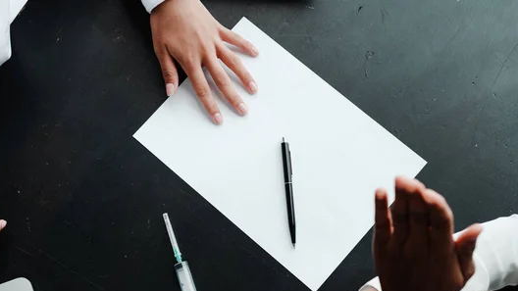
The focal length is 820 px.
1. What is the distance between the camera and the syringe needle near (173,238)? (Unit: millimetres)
around 1022 mm
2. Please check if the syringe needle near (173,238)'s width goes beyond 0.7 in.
no
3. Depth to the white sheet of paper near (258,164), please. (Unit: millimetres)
around 1024 mm
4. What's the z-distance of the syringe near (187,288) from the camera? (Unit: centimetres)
around 101.2 cm
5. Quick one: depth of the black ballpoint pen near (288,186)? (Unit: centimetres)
around 100.8 cm
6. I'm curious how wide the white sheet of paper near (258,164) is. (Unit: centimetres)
around 21.3 cm
